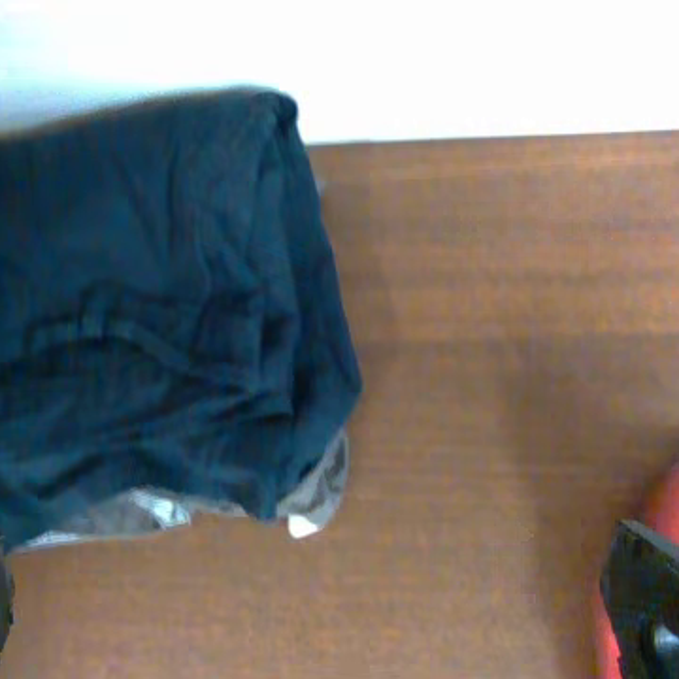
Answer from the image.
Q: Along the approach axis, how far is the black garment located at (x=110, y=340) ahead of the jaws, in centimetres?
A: That'd be 24.3 centimetres.
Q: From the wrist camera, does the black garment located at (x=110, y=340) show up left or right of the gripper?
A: Left, judging by the image.
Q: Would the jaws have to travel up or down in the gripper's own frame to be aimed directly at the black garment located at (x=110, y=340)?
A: You'd move down.
